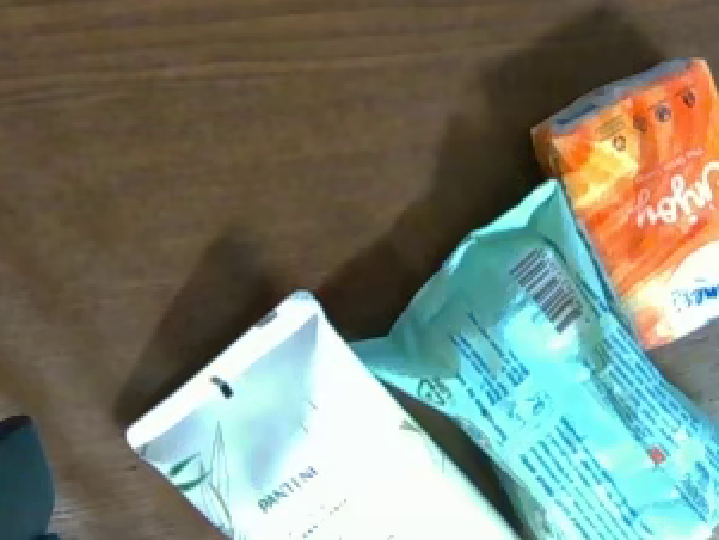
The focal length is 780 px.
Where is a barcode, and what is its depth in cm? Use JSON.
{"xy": [541, 275], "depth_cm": 22.0}
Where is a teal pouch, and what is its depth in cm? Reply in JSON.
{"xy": [507, 347], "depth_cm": 21.5}
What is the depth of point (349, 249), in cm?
23.8
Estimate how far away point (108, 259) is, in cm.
22.8
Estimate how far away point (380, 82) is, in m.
0.23
